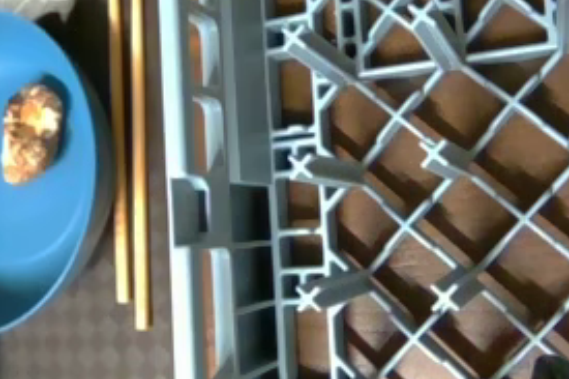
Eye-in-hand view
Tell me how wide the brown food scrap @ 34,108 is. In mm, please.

About 36 mm, judging by the image.

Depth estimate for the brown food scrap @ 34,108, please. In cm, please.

The camera is 42.0 cm from the brown food scrap @ 34,108.

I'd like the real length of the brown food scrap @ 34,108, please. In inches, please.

Estimated 2.3 in.

